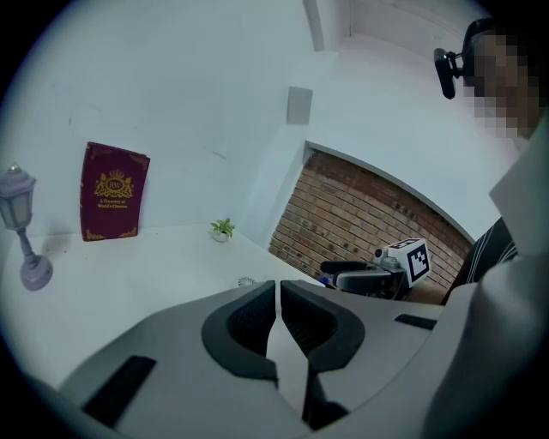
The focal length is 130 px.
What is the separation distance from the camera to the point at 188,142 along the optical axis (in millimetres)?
327

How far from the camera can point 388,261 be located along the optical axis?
0.186m

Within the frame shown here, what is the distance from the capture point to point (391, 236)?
0.708 metres

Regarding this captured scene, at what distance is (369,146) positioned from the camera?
24.21 inches

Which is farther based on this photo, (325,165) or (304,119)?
(325,165)

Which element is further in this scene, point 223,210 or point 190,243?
point 223,210

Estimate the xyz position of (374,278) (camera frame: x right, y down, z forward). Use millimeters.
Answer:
(155, 93, 163)

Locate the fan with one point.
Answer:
(247, 281)

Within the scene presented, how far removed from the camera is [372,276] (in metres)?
0.163

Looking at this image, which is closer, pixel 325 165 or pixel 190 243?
pixel 190 243

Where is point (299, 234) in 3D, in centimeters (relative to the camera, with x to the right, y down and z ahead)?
(17.9, 11.5, 92.0)

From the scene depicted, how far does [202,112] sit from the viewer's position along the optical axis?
1.018 ft

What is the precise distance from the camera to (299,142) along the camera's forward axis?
71.4 centimetres

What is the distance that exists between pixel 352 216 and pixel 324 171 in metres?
0.372

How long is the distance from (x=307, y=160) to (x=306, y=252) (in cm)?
67.2

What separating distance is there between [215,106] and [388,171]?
90.8cm

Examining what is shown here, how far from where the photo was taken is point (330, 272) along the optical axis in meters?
0.246

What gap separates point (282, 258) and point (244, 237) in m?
0.460
